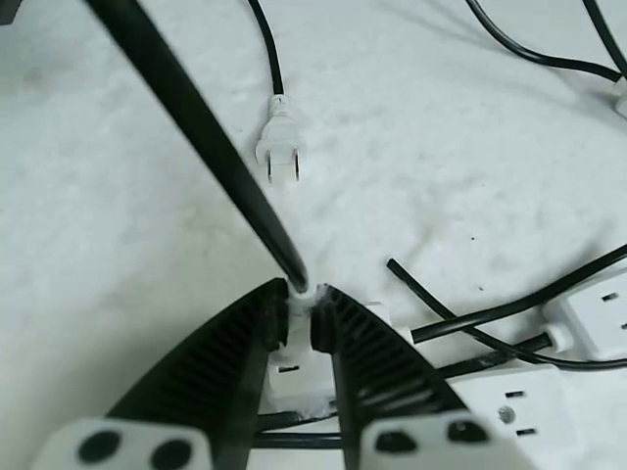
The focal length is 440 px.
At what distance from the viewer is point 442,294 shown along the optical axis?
186mm

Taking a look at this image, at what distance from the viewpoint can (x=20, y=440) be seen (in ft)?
0.487

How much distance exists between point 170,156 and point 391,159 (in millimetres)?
102

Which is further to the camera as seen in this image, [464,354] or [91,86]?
[91,86]

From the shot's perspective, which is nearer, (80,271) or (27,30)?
(80,271)

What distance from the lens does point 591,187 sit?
0.711ft

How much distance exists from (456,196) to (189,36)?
0.516 feet

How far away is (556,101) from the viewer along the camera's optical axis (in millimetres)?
238

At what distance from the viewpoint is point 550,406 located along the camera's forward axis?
150 mm

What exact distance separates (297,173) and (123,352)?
0.101 metres

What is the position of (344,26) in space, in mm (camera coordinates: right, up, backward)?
(12, 115, -244)

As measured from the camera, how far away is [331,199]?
0.199 m

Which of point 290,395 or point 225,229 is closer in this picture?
point 290,395

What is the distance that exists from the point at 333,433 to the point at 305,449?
11 mm

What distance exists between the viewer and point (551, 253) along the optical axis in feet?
0.654

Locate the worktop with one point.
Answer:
[119,255]

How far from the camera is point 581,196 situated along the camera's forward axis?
8.42 inches

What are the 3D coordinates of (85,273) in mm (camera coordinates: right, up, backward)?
(-93, -15, -174)
